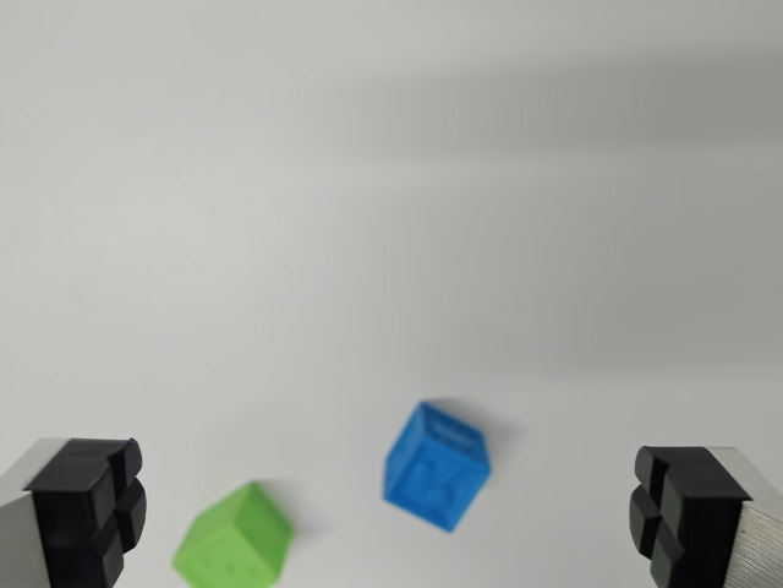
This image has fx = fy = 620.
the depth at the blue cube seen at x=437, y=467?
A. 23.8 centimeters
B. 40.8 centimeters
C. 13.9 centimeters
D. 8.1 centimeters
B. 40.8 centimeters
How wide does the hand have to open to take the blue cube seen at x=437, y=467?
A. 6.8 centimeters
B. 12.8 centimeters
A. 6.8 centimeters
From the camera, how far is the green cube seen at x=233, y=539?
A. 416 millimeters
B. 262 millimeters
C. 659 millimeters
A. 416 millimeters
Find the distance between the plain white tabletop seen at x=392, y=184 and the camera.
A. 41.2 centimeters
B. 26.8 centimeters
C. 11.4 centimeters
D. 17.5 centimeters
A. 41.2 centimeters
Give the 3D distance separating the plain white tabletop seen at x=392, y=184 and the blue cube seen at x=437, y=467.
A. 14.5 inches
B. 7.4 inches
B. 7.4 inches
